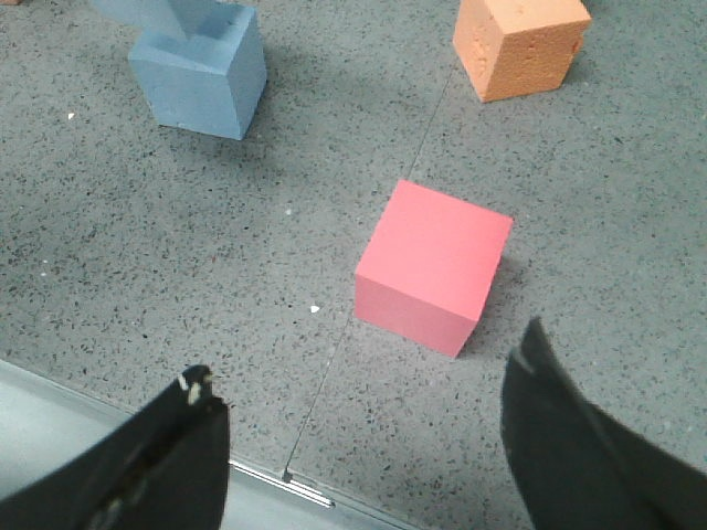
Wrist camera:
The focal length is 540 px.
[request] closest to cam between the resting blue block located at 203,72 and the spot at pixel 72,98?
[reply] The resting blue block located at 203,72 is closer to the camera.
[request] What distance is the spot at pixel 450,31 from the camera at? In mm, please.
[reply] Its depth is about 421 mm.
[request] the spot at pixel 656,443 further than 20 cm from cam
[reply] yes
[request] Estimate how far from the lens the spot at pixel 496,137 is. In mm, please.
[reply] Around 373 mm.
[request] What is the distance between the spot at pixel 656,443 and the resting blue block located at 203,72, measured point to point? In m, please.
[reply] The distance is about 0.319 m.
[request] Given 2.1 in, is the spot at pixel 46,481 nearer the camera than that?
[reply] no
